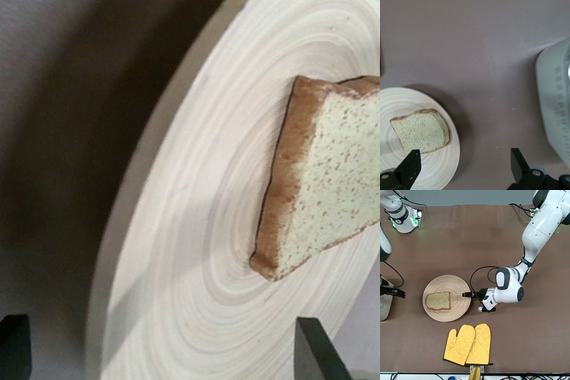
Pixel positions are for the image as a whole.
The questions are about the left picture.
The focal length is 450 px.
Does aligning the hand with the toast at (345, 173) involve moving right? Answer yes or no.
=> Yes.
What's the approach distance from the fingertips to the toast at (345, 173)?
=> Looks like 0.095 m.
